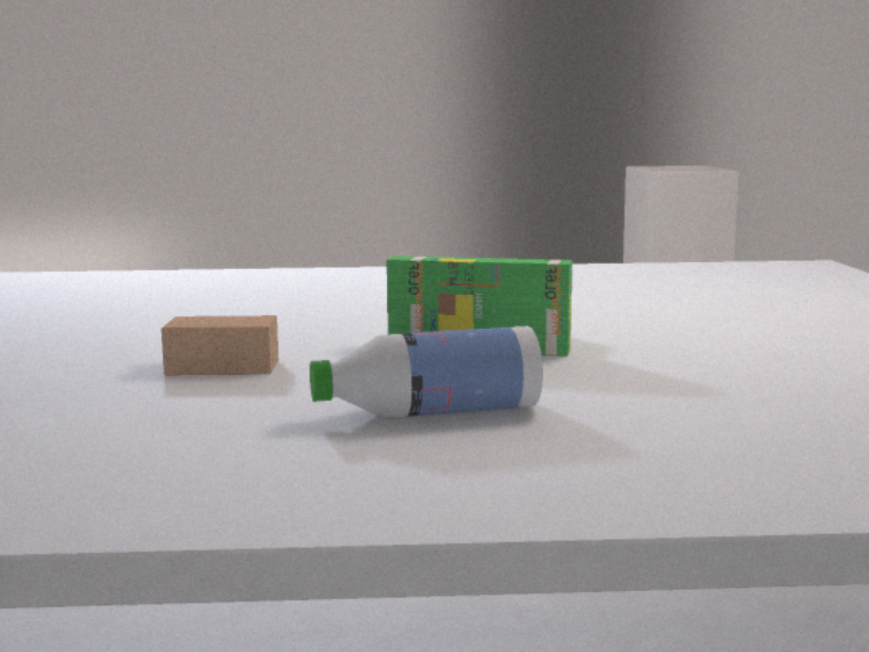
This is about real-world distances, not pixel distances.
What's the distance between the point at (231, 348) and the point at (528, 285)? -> approx. 27.4 cm
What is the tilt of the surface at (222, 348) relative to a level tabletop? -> approx. 90 degrees
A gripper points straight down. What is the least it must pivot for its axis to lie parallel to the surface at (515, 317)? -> approx. 0 degrees
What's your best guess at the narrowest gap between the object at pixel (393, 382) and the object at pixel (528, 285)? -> approx. 14.1 cm
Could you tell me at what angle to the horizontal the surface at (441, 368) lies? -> approx. 71 degrees
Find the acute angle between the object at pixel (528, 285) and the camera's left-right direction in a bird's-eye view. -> approx. 14 degrees
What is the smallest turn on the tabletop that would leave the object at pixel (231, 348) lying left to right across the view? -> approx. 1 degree
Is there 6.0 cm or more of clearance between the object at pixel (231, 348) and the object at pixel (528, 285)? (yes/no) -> yes
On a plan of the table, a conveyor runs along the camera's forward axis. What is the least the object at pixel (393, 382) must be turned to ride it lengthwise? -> approx. 76 degrees
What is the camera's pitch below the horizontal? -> approx. 12 degrees
